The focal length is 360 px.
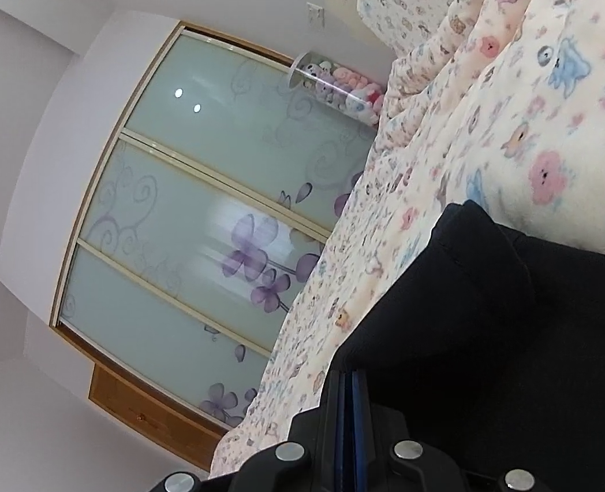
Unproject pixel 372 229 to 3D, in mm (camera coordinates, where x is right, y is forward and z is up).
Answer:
(117, 592, 28)

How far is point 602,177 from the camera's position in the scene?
89 mm

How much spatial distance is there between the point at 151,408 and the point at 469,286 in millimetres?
3535

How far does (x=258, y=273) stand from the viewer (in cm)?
222.3

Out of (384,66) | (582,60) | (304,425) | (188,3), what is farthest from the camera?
(188,3)

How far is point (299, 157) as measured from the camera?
6.982ft

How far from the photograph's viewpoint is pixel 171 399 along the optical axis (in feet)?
7.805

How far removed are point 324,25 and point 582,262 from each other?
1.697 meters

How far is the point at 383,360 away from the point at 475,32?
0.381 metres

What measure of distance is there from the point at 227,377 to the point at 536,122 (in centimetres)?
246.3

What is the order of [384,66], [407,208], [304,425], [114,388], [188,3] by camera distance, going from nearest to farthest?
[304,425] < [407,208] < [384,66] < [188,3] < [114,388]

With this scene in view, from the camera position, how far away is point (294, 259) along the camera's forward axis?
219.3 centimetres

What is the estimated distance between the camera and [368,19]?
86.0 cm

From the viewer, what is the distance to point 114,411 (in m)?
3.014

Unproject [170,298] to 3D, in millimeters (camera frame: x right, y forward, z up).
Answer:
(-905, 2294, -331)

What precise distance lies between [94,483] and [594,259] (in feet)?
11.315

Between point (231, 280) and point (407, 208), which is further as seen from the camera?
point (231, 280)

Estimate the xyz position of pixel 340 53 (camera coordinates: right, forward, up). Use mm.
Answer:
(163, 1639, 991)

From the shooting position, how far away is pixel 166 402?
2347 mm

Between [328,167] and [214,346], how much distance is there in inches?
53.82

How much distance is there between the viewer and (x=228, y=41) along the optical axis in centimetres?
209.5

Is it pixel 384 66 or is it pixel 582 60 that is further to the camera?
pixel 384 66

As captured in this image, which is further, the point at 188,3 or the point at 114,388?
the point at 114,388
